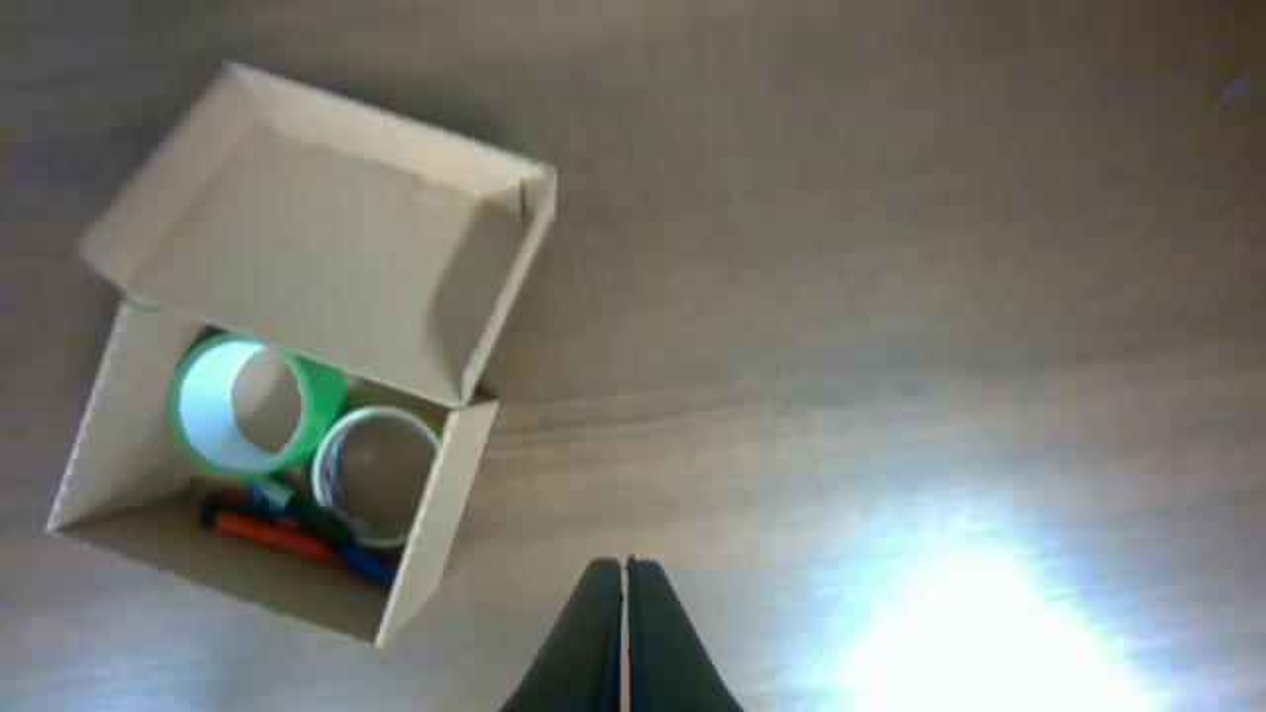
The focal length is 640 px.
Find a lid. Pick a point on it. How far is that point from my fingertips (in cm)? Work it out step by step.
Where the fingertips would meet: pixel (625, 589), depth ~ 9.5 cm
Lid: pixel (323, 226), depth ~ 36.4 cm
Ahead = object depth - fingertip depth = 36.4 - 9.5 = 26.9 cm
Right of the fingertips ~ -17.3 cm
Down from the fingertips ~ -10.7 cm
Straight-line distance = sqrt(ahead**2 + right**2 + down**2) = sqrt(26.9**2 + (-17.3)**2 + (-10.7)**2) = 33.7 cm
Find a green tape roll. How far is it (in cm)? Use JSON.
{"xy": [212, 438], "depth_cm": 40.7}
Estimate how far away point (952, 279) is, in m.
0.429
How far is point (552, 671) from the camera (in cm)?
6.2
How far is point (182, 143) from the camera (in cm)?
34.8
